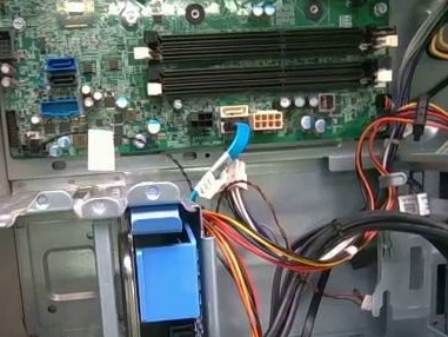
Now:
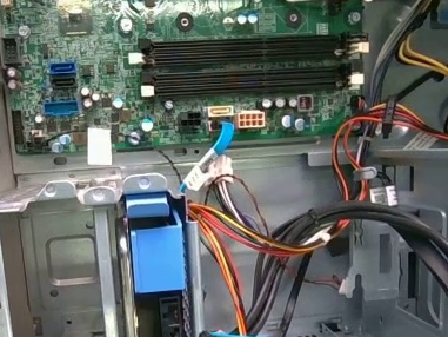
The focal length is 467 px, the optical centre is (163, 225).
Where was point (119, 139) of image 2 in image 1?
[123, 142]
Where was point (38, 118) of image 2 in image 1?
[34, 119]
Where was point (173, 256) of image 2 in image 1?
[186, 278]
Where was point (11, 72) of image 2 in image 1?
[4, 68]
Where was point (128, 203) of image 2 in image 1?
[134, 217]
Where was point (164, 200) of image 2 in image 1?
[175, 214]
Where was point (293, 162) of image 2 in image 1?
[312, 166]
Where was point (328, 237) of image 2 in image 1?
[354, 250]
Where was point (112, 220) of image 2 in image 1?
[115, 234]
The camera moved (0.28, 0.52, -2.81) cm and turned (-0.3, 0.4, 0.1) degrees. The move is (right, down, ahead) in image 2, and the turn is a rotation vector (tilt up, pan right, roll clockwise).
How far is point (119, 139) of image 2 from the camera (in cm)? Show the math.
Match in image 1: (123, 142)
Lens distortion: small
Corrected for the turn = (123, 142) rotated by (0.3, -0.4, -0.1) degrees = (120, 139)
Disparity in x = 120 − 119 = 1 px, too small to triangulate
Estimated depth ≈ 32.5 cm
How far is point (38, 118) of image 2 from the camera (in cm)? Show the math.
Match in image 1: (34, 119)
Lens distortion: small
Corrected for the turn = (34, 119) rotated by (0.3, -0.4, -0.1) degrees = (30, 116)
Disparity in x = 30 − 38 = -8 px, too small to triangulate
Estimated depth ≈ 31.0 cm
